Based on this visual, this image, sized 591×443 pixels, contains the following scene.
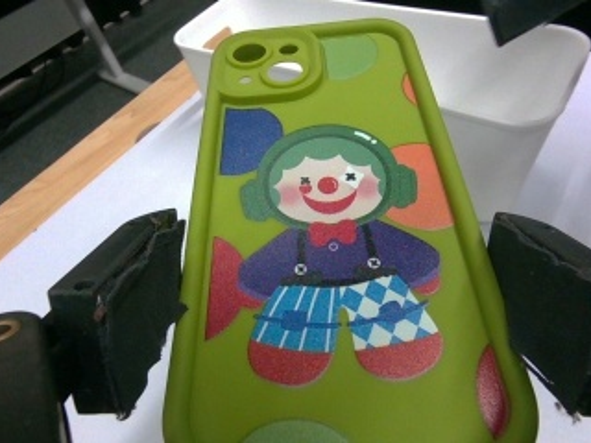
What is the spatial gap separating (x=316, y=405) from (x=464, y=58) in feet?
0.923

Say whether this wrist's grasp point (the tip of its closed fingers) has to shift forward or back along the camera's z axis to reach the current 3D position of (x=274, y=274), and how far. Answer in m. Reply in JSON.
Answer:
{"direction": "back", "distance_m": 0.022}

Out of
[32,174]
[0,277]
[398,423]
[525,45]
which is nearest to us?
[398,423]

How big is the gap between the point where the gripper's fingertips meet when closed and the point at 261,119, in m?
0.044

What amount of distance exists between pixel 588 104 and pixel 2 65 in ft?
5.698

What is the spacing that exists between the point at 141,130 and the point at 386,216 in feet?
1.364

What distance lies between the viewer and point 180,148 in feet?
1.258

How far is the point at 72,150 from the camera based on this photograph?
0.447 m

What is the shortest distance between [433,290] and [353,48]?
3.62 inches

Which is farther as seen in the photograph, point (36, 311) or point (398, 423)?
point (36, 311)

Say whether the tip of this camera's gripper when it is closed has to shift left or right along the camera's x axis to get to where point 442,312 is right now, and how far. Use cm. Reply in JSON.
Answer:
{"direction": "right", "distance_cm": 2.2}

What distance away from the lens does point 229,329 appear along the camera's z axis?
0.281ft

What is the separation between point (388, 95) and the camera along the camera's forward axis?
0.399ft

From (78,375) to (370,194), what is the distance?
2.82 inches

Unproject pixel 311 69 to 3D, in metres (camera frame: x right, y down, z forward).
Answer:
(0.005, -0.049, 0.130)

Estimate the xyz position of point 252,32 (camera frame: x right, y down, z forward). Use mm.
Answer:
(-16, -69, 145)

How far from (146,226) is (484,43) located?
0.271 meters

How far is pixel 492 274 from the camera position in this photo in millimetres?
88

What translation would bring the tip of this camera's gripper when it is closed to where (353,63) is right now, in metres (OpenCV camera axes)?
(0.010, -0.061, 0.021)

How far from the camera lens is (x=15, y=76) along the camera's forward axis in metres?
1.799

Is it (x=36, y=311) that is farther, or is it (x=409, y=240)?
(x=36, y=311)

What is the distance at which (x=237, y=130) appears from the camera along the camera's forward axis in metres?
0.119

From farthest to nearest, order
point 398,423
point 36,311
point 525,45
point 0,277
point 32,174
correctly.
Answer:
point 32,174
point 0,277
point 36,311
point 525,45
point 398,423

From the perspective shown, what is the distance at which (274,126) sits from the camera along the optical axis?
11.8 cm

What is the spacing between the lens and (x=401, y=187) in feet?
0.328

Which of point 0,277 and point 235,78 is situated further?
point 0,277

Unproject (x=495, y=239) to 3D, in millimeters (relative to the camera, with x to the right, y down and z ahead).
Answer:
(44, 4, 88)
